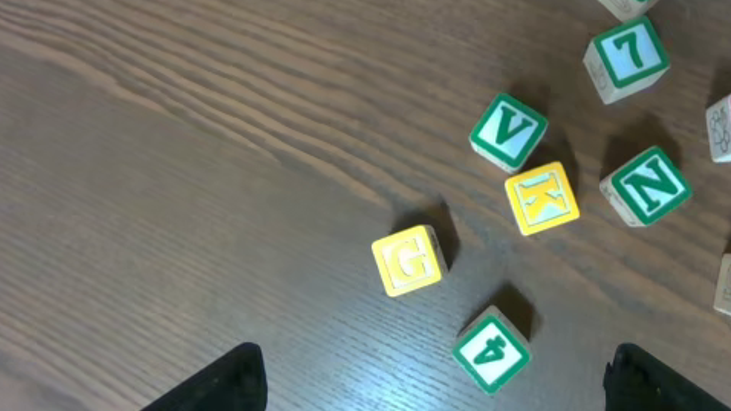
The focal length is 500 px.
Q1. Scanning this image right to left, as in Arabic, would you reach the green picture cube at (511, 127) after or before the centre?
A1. before

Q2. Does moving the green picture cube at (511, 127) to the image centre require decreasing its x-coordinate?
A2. yes

